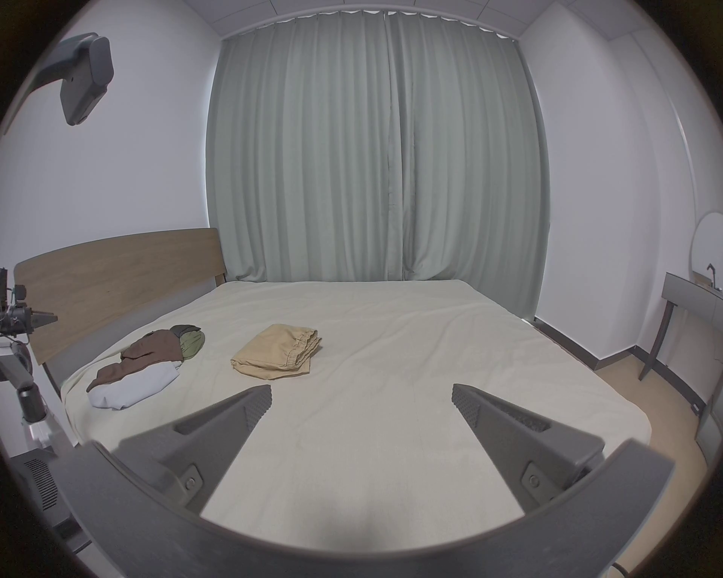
Prompt: How far apart are the point at x=528, y=352 and the point at x=345, y=437 in real space, point to point? Reply in plain English.
Response: The direct distance between the point at x=528, y=352 and the point at x=345, y=437 works out to 63.9 cm.

Prompt: Range to the point at x=528, y=352? Reply in plain English.
Response: The z-distance from the camera to the point at x=528, y=352 is 52.6 cm.

Prompt: How far does the camera sit from the point at x=345, y=437? Reply in plain English.
Response: The point at x=345, y=437 appears at a camera distance of 33.0 cm.

Prompt: How far off is the point at x=313, y=365 from whoever took this picture? Reply in plain English.
Response: The point at x=313, y=365 lies at roughly 54.1 cm from the camera.

